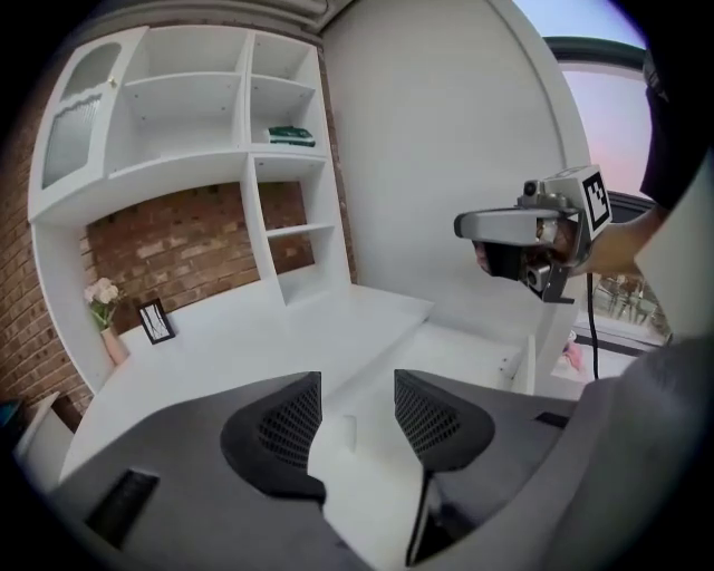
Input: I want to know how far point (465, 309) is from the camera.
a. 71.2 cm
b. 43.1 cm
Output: a. 71.2 cm
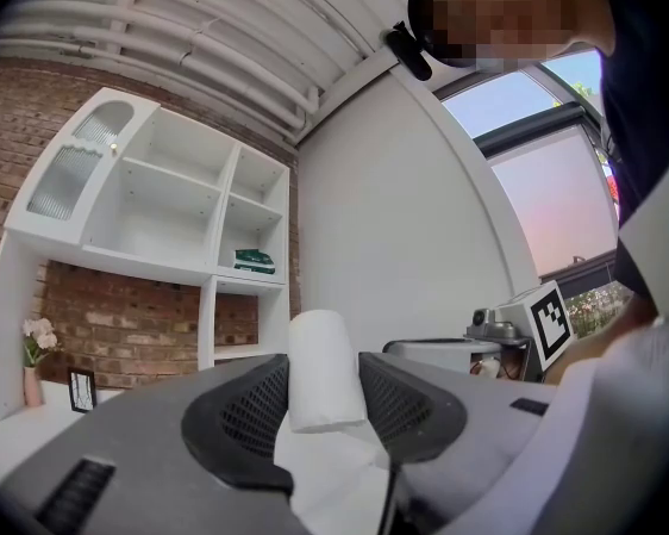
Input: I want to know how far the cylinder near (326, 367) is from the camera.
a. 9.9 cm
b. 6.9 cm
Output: a. 9.9 cm
